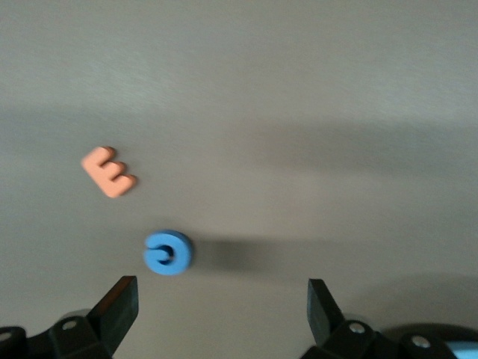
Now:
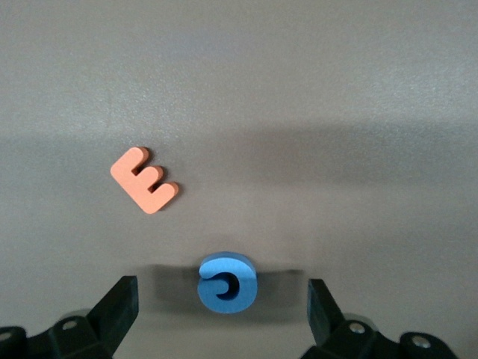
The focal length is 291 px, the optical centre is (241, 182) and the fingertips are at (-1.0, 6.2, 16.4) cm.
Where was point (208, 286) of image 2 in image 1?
[151, 254]
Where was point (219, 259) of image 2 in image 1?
[162, 235]
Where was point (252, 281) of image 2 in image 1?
[186, 253]
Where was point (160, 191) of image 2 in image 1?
[121, 181]
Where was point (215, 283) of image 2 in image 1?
[156, 252]
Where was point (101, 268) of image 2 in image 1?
[66, 235]
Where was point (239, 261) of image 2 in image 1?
[177, 238]
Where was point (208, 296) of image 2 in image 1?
[151, 261]
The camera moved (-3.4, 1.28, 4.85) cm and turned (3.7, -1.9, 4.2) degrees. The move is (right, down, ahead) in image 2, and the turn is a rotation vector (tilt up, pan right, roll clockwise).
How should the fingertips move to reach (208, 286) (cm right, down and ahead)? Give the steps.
In image 1: (151, 254)
Lens distortion: small
With the camera's turn undone = (151, 254) rotated by (-3.7, 1.9, -4.2) degrees = (166, 280)
Disparity in x = 166 - 208 = -42 px
Pixels from centre = 166 - 241 = -75 px
Depth = (focal length * move right - pixels from centre * move ahead) / disparity = (291 * (-3.4) - (-75) * 4.85) / (-42) = (-989.4 - (-363.75)) / (-42) = -625.65 / (-42) = 14.9 cm
Right of the camera = (x - centre x) * depth / focal length = (208 - 241) * 14.9 / 291 = -1.7 cm
Down from the camera = (y - centre y) * depth / focal length = (286 - 182) * 14.9 / 291 = 5.3 cm
From the fingertips = (right, down, depth) - fingertips = (-1.7, 5.3, 14.9) - (-1.0, 6.2, 16.4) = (-0.7, -0.9, -1.5) cm
Between the fingers? maybe
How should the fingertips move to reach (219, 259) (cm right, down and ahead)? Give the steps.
In image 1: (162, 235)
Lens distortion: small
With the camera's turn undone = (162, 235) rotated by (-3.7, 1.9, -4.2) degrees = (176, 260)
Disparity in x = 176 - 219 = -43 px
Pixels from centre = 176 - 241 = -65 px
Depth = (focal length * move right - pixels from centre * move ahead) / disparity = (291 * (-3.4) - (-65) * 4.85) / (-43) = (-989.4 - (-315.25)) / (-43) = -674.15 / (-43) = 15.7 cm
Right of the camera = (x - centre x) * depth / focal length = (219 - 241) * 15.7 / 291 = -1.2 cm
Down from the camera = (y - centre y) * depth / focal length = (259 - 182) * 15.7 / 291 = 4.2 cm
From the fingertips = (right, down, depth) - fingertips = (-1.2, 4.2, 15.7) - (-1.0, 6.2, 16.4) = (-0.2, -2.0, -0.7) cm
Between the fingers? no
